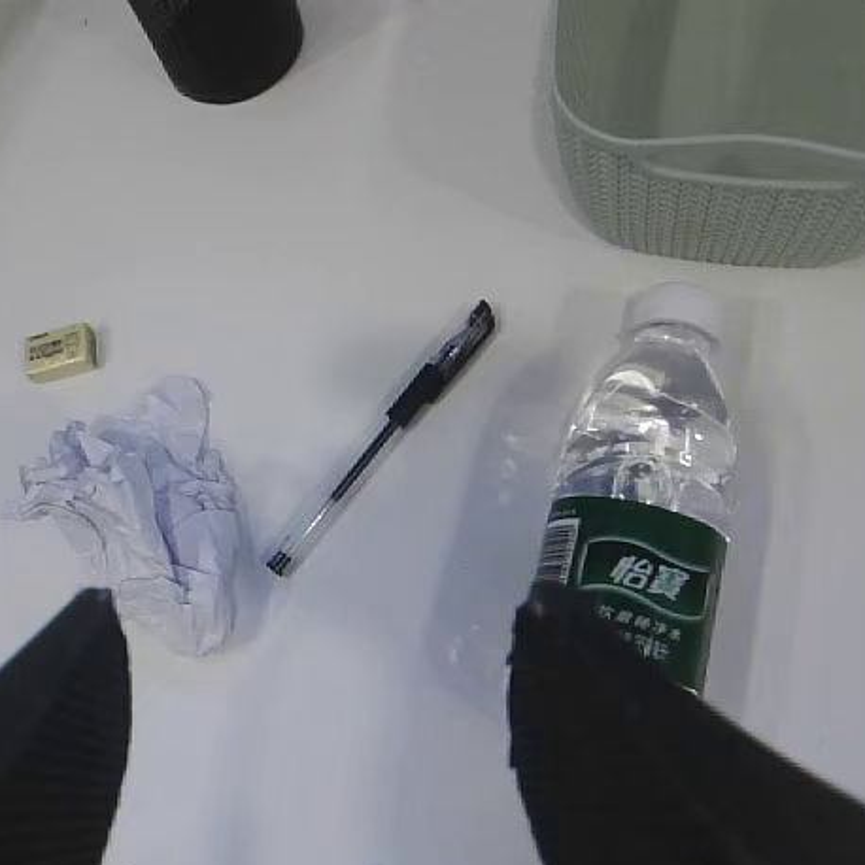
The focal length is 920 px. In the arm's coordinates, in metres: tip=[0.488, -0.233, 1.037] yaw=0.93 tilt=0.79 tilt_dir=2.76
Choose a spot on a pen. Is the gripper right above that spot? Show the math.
Pen: pixel (457, 350)
Where the gripper would land: (467, 692)
Gap right in the picture ≈ 0.005 m
Gap up in the picture ≈ 0.144 m
Picture right, in the arm's axes = (cos(yaw), sin(yaw)) = (cos(0.93), sin(0.93)) = (0.598, 0.802)
Picture up, in the arm's axes = (-sin(yaw), cos(yaw)) = (-0.802, 0.598)
Move = gap right * picture right + gap up * picture up = 0.005 * (0.598, 0.802) + 0.144 * (-0.802, 0.598) = (-0.112, 0.090) m
Target = tip + move = (0.488, -0.233) + (-0.112, 0.090) = (0.376, -0.143) m
Distance to move = sqrt((-0.112)^2 + 0.090^2) = 0.144 m
Lined up (within 0.02 m)? 0.144 >= 0.02, so no
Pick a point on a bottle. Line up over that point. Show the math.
Bottle: pixel (643, 499)
Where the gripper would land: (467, 692)
Gap right in the picture ≈ 0.067 m
Gap up in the picture ≈ 0.060 m
Picture right, in the arm's axes = (cos(yaw), sin(yaw)) = (cos(0.93), sin(0.93)) = (0.598, 0.802)
Picture up, in the arm's axes = (-sin(yaw), cos(yaw)) = (-0.802, 0.598)
Move = gap right * picture right + gap up * picture up = 0.067 * (0.598, 0.802) + 0.060 * (-0.802, 0.598) = (-0.008, 0.090) m
Target = tip + move = (0.488, -0.233) + (-0.008, 0.090) = (0.480, -0.143) m
Distance to move = sqrt((-0.008)^2 + 0.090^2) = 0.090 m
Lined up already (within 0.02 m)? 0.090 >= 0.02, so no
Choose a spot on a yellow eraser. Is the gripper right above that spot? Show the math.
Yellow eraser: pixel (59, 354)
Where the gripper would land: (467, 692)
Gap right in the picture ≈ -0.186 m
Gap up in the picture ≈ 0.163 m
Picture right, in the arm's axes = (cos(yaw), sin(yaw)) = (cos(0.93), sin(0.93)) = (0.598, 0.802)
Picture up, in the arm's axes = (-sin(yaw), cos(yaw)) = (-0.802, 0.598)
Move = gap right * picture right + gap up * picture up = -0.186 * (0.598, 0.802) + 0.163 * (-0.802, 0.598) = (-0.242, -0.052) m
Target = tip + move = (0.488, -0.233) + (-0.242, -0.052) = (0.246, -0.285) m
Distance to move = sqrt((-0.242)^2 + (-0.052)^2) = 0.248 m
Lined up (within 0.02 m)? 0.248 >= 0.02, so no
